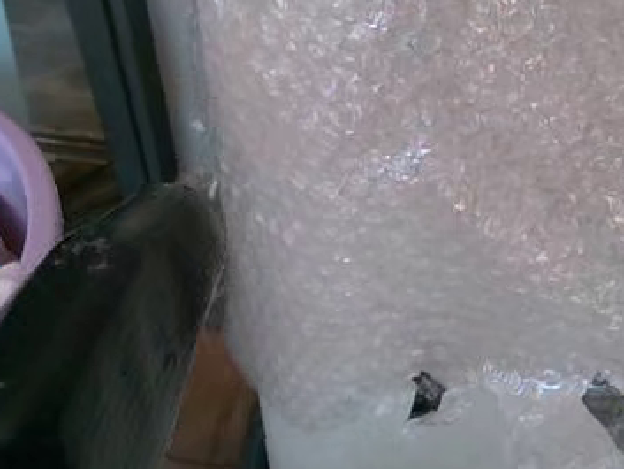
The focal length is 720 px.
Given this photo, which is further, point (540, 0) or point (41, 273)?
point (540, 0)

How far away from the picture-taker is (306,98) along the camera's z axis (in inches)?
10.36

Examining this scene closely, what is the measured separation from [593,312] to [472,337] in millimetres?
54

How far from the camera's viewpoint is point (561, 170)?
0.26 meters

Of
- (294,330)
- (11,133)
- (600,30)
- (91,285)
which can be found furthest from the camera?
(11,133)

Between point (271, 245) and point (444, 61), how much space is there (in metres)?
0.12

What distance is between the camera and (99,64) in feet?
3.01

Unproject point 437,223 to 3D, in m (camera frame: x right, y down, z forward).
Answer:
(0.050, -0.004, 0.281)

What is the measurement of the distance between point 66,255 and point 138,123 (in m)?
0.92

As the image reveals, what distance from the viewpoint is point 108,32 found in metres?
0.89

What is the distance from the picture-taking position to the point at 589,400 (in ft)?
1.01

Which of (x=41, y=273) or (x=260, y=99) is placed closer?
(x=41, y=273)

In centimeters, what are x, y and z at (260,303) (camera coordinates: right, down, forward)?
(-2.3, 3.2, 34.2)

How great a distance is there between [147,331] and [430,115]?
0.19m

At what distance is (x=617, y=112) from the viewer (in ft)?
0.77

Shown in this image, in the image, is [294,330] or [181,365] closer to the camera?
[181,365]

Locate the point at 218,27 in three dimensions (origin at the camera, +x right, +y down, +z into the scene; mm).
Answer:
(-34, -77, 266)

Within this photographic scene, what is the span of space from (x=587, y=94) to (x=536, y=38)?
1.07 inches

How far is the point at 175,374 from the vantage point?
0.299 ft

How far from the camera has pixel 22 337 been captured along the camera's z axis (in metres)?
0.07

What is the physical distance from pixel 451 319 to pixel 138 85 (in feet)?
2.35

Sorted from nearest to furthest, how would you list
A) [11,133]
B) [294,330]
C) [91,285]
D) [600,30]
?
1. [91,285]
2. [600,30]
3. [294,330]
4. [11,133]

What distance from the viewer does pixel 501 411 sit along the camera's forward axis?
0.33m
